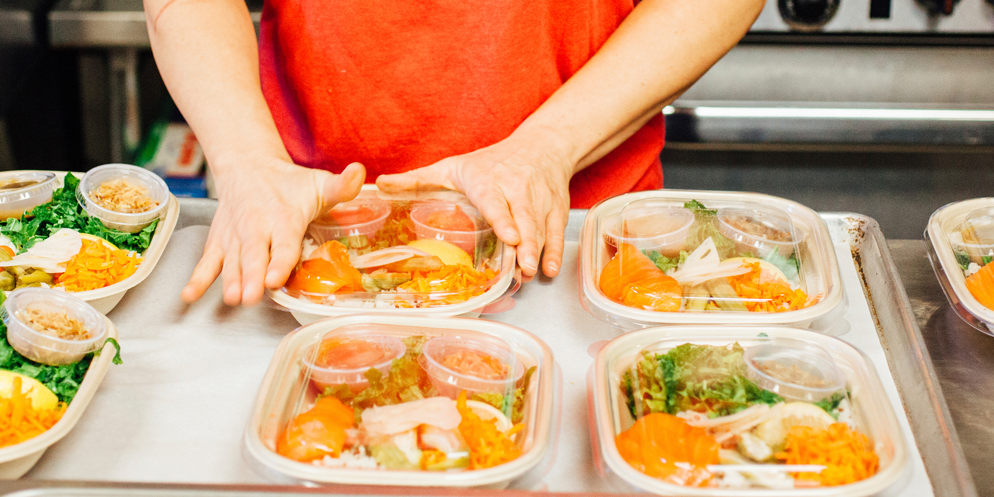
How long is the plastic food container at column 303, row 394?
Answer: Based on the photo, the length of the plastic food container at column 303, row 394 is estimated at 196 millimeters.
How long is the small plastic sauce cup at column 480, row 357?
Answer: Based on the photo, the length of the small plastic sauce cup at column 480, row 357 is estimated at 72 millimeters.
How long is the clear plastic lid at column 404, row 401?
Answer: Based on the photo, the length of the clear plastic lid at column 404, row 401 is estimated at 186 millimeters.
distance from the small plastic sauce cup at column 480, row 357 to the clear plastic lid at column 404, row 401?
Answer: The distance from the small plastic sauce cup at column 480, row 357 to the clear plastic lid at column 404, row 401 is 70 millimeters.
